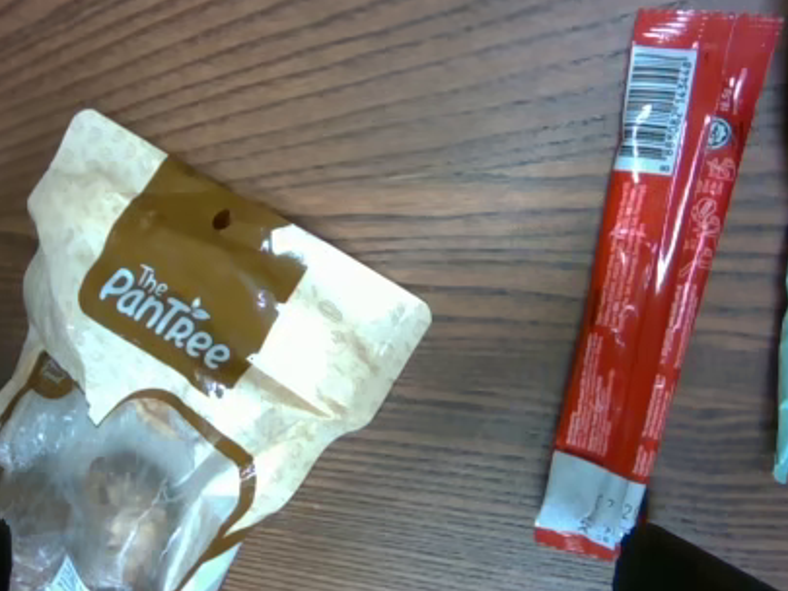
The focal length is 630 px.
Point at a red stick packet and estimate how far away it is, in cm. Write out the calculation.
Pixel: (701, 51)
Edges: (556, 547), (712, 11)
Size in the image = sqrt((712 - 556)^2 + (547 - 11)^2) = 558 px
Physical size: about 15.5 cm
Distance = focal length * physical size / size in the image = 630 * 15.5 / 558 = 17.5 cm
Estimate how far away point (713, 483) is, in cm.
18.3
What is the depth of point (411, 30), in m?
0.194
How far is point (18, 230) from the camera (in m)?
0.273
